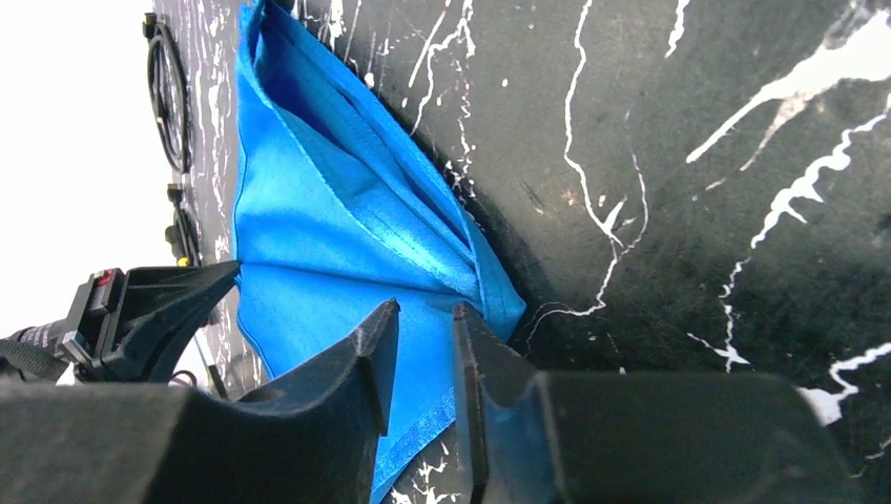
**Project the fingertip-to-cloth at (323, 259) vector onto the approach axis: how long is it? Tell me briefly.**
About 2.7 inches along the axis.

**In the left-right direction, how far is the cloth from the fingers? Tell me briefly.**
Something like 2.2 inches left.

